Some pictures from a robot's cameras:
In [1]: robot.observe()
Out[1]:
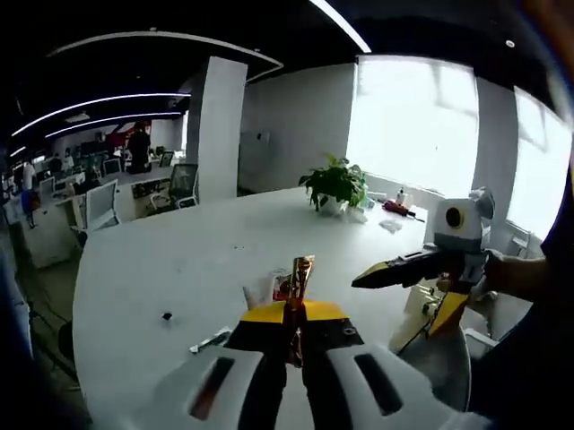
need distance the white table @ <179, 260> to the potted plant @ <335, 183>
0.853 meters
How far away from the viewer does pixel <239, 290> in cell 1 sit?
0.498 meters
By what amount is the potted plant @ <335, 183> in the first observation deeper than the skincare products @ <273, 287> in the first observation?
0.707 meters
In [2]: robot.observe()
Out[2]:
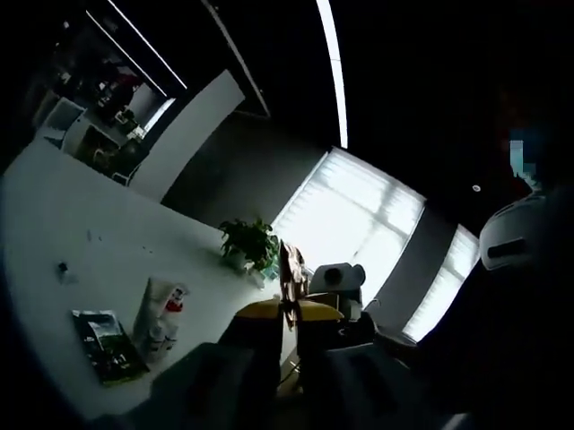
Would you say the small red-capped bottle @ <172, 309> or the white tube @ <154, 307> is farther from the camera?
The small red-capped bottle
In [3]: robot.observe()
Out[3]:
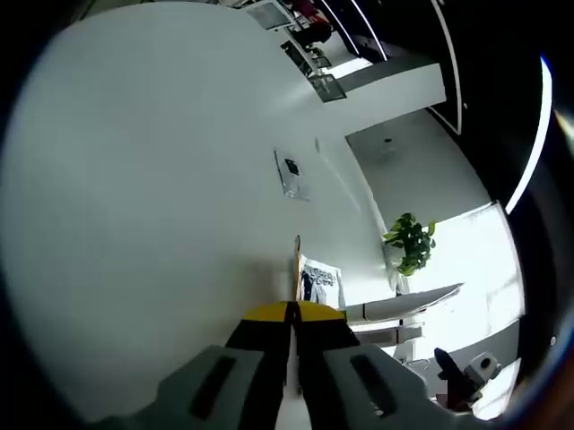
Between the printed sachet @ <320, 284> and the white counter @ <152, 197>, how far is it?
0.192 meters
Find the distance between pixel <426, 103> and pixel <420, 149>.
0.874 meters
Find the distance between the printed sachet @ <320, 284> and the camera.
0.212 meters
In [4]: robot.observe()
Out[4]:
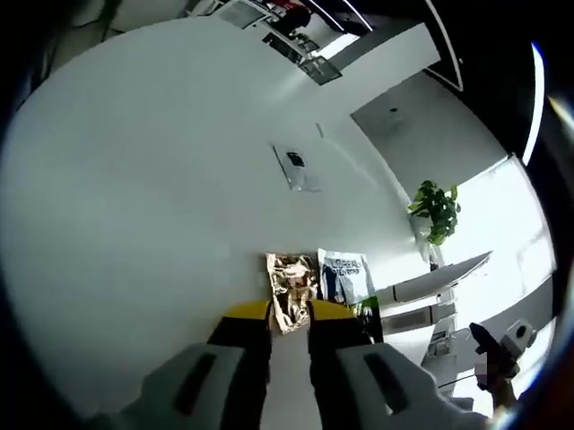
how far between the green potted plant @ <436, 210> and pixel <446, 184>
1.783 meters
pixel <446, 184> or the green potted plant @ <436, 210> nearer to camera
The green potted plant @ <436, 210>
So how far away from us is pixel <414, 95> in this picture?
2.397 meters
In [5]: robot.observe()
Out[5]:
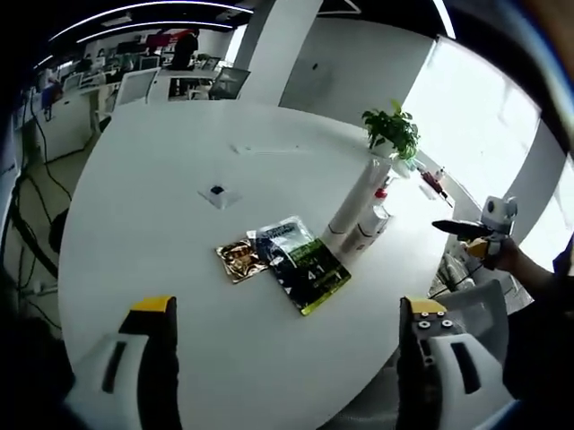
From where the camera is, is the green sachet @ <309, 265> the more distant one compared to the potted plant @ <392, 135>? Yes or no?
No
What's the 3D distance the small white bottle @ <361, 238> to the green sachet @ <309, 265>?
0.094 meters
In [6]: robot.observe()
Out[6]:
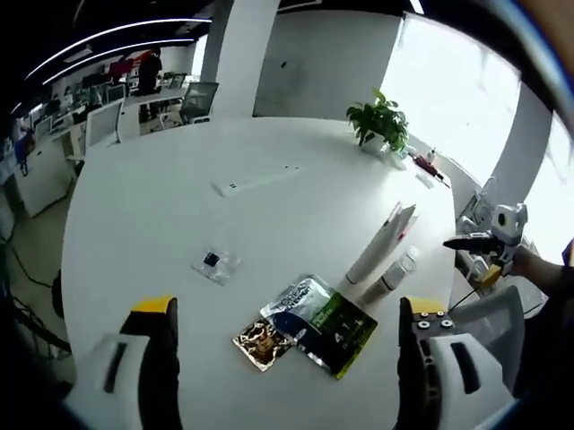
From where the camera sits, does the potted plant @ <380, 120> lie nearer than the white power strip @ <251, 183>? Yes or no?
No
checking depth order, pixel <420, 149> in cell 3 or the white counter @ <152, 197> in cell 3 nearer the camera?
The white counter @ <152, 197> in cell 3
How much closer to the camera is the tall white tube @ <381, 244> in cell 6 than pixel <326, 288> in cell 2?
0.042 meters
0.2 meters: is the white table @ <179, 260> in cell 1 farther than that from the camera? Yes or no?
Yes
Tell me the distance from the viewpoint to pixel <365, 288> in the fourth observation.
0.226 meters
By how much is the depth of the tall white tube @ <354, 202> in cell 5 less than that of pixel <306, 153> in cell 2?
2.731 meters
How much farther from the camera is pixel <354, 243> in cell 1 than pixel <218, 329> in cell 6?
0.613 meters
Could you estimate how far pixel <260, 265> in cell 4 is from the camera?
0.138 meters
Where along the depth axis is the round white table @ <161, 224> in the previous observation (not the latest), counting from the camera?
0.258 meters
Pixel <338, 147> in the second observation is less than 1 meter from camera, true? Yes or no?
No
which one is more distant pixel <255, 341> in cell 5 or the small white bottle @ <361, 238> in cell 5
The small white bottle @ <361, 238> in cell 5
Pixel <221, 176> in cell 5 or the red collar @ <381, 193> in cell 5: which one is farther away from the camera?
Pixel <221, 176> in cell 5
